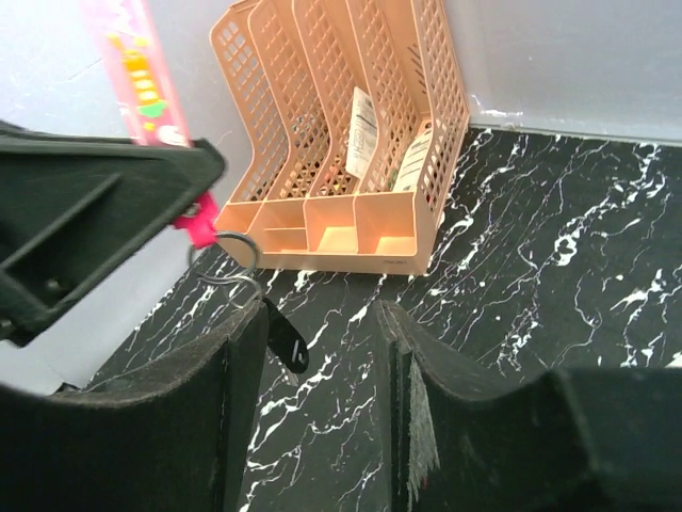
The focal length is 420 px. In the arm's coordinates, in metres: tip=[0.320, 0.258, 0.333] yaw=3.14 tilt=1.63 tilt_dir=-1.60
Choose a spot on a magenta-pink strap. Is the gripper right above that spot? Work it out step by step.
Magenta-pink strap: pixel (122, 26)
Spot straight below the gripper: (489, 502)
Error right in the image ≈ -0.026 m
Error up in the image ≈ 0.063 m
Image right, in the arm's axes = (cos(yaw), sin(yaw)) = (cos(3.14), sin(3.14)) = (-1.000, 0.002)
Image up, in the arm's axes = (-sin(yaw), cos(yaw)) = (-0.002, -1.000)
Move = error right · image right + error up · image up = -0.026 · (-1.000, 0.002) + 0.063 · (-0.002, -1.000) = (0.026, -0.063) m
New position = tip + move = (0.320, 0.258) + (0.026, -0.063) = (0.346, 0.195) m
Length of the move = √(0.026² + (-0.063)²) = 0.068 m
Lined up (within 0.02 m)? 0.068 ≥ 0.02, so no
